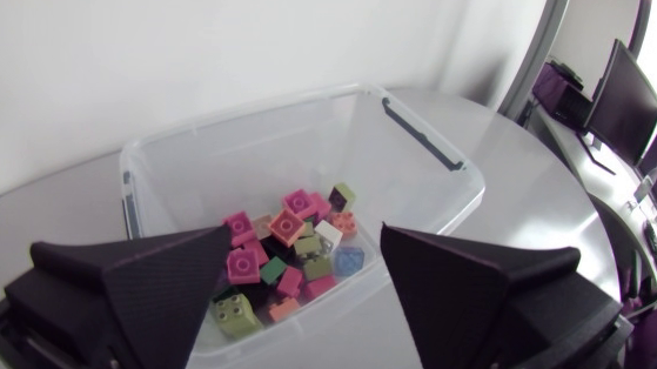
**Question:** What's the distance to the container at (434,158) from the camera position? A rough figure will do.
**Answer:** 27 cm.

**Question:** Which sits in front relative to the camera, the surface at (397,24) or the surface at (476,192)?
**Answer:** The surface at (476,192) is the nearer one.

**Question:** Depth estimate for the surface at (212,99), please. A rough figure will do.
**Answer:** Looks like 44 cm.

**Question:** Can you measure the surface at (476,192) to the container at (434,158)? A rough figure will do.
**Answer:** 7 cm or so.

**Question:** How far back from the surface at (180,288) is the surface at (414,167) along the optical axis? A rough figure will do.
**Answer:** 23 cm farther.

